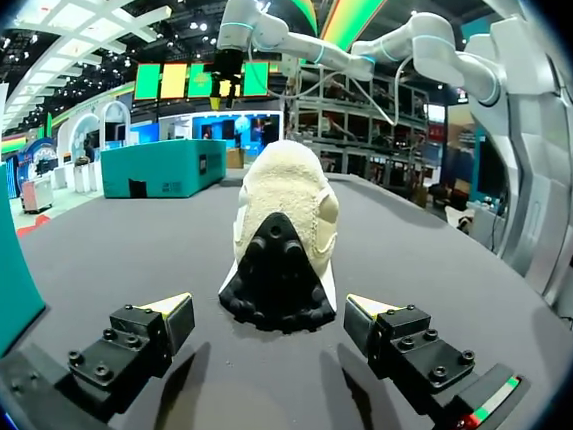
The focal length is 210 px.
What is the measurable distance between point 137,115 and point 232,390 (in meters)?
6.862

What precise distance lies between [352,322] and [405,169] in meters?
3.043

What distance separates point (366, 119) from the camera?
2.280 metres

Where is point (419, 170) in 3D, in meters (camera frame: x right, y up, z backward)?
(1.933, 0.655, -2.584)

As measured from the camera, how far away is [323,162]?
2511 mm

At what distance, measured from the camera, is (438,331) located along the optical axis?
12.0cm

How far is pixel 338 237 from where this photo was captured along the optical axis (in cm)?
29.8

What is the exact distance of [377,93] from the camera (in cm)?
209.5

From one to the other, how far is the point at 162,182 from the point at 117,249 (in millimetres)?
273

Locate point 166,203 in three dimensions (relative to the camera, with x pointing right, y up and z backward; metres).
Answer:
(-0.268, 0.027, -0.419)

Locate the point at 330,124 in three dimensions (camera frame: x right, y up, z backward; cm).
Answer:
(52.6, 107.3, -231.0)

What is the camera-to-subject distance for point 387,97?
6.914 feet

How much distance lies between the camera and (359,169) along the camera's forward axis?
2601 millimetres

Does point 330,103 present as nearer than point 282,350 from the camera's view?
No

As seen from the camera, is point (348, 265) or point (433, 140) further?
point (433, 140)

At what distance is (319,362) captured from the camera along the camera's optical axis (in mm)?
109

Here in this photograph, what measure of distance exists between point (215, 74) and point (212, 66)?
1.13 inches

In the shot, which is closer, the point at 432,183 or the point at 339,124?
the point at 339,124

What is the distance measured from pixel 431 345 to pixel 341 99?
2553 millimetres

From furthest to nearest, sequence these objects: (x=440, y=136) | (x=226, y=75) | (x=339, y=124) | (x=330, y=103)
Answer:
(x=440, y=136), (x=339, y=124), (x=330, y=103), (x=226, y=75)

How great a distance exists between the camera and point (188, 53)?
12.434ft

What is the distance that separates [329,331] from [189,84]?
236.07 inches

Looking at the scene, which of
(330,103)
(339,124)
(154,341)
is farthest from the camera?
(339,124)
